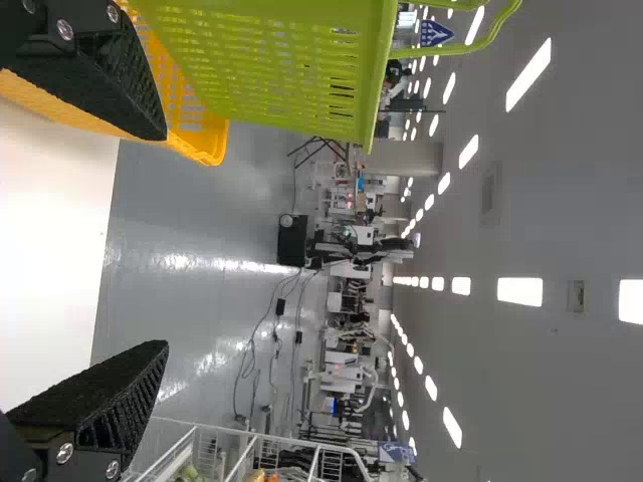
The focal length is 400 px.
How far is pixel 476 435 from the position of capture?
520.1 centimetres

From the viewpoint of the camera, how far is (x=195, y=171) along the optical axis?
2376mm

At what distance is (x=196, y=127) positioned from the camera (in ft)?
1.582

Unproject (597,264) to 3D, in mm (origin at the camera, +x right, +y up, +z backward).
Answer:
(1992, -191, -2881)

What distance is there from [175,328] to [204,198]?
82.6 cm

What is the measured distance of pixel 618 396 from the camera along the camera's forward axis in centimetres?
253.7

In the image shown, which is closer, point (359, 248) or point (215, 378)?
point (215, 378)

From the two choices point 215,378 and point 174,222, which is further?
point 215,378

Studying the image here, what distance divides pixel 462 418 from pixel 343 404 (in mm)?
3138

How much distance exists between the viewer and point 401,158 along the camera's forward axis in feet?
25.249

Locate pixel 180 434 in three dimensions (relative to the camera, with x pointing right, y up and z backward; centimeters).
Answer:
(-89.6, -120.8, -241.7)

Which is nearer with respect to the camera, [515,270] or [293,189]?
[515,270]

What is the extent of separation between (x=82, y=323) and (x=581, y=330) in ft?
11.259

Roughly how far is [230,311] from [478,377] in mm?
3789

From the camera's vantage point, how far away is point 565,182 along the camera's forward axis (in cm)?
346.0

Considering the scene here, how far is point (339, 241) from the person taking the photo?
4.653 m

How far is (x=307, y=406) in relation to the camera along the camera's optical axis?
301.38 inches

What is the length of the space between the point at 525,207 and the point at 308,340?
445.3cm

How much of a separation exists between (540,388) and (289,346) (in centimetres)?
322.9

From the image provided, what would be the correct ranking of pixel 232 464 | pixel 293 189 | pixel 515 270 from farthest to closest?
pixel 293 189, pixel 515 270, pixel 232 464

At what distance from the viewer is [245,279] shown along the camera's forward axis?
136.80 inches

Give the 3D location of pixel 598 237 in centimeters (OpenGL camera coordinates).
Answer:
(201.0, 0.9, -289.7)

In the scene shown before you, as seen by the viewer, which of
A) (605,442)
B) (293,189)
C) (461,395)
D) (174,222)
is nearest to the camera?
(174,222)
